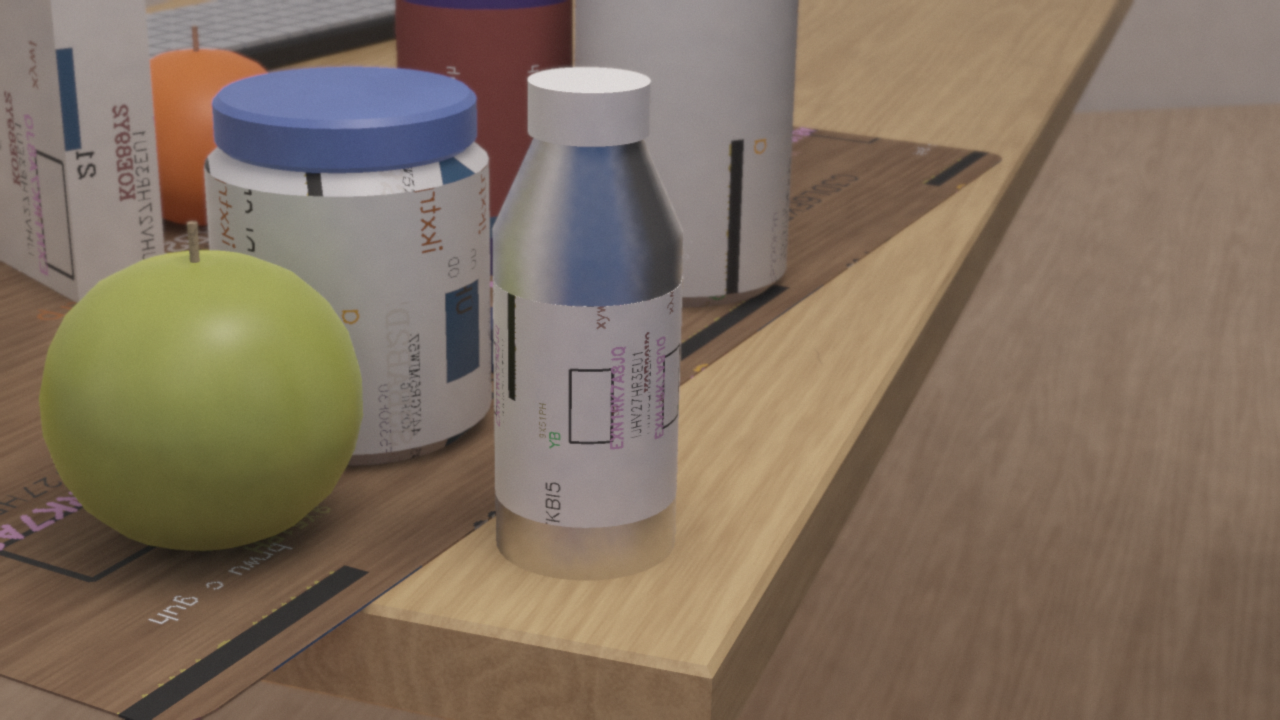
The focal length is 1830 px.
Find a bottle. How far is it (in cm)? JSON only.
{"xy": [587, 336], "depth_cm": 44.5}
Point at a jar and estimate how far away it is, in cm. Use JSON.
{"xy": [370, 231], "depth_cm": 50.2}
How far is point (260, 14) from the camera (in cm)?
113.3
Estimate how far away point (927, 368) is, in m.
0.685
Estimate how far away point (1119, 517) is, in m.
2.215
